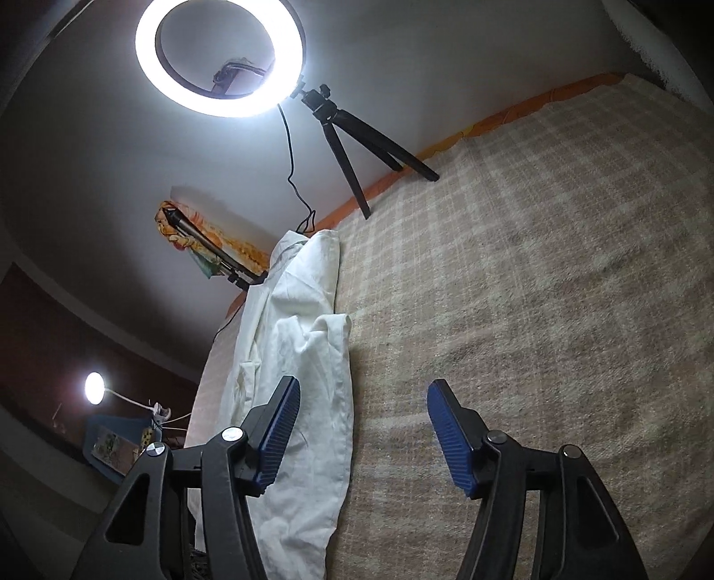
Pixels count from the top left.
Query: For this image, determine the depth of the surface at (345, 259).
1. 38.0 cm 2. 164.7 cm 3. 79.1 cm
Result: 1
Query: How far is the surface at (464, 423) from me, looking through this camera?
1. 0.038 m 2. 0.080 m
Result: 2
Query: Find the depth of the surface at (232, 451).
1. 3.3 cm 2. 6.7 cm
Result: 2
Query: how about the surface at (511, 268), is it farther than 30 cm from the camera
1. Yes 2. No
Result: 2
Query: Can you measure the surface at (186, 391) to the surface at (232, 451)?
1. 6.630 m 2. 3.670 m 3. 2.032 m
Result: 3
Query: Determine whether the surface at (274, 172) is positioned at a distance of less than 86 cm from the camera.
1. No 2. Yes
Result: 2
